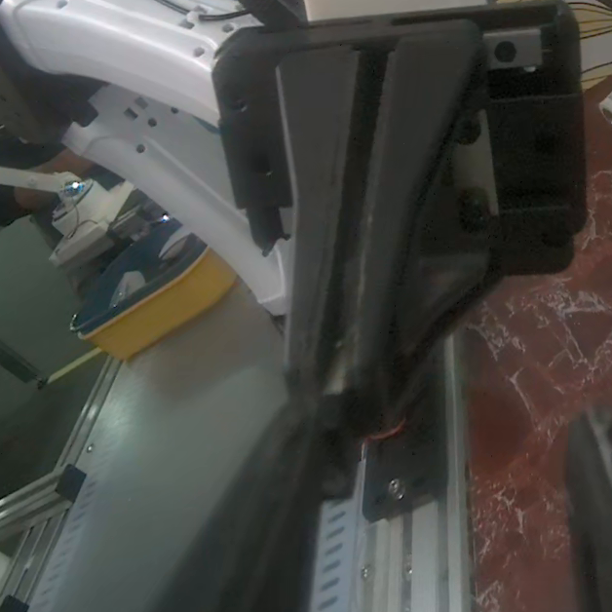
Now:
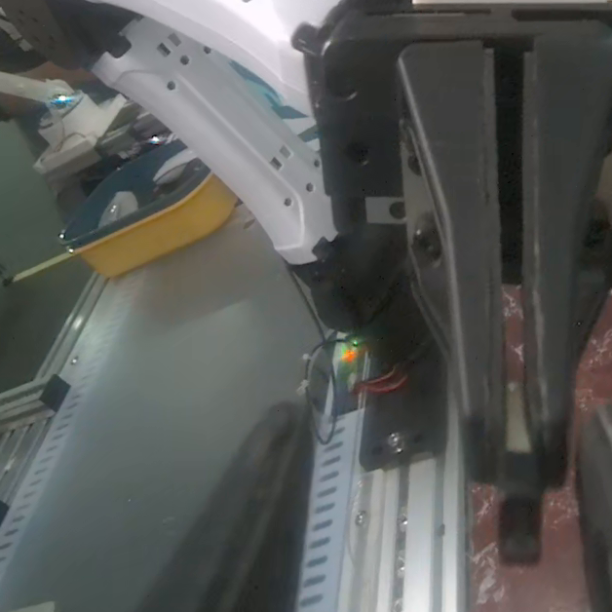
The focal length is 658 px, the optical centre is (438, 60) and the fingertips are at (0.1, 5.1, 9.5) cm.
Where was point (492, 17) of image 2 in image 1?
[371, 25]
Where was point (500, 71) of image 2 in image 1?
[364, 70]
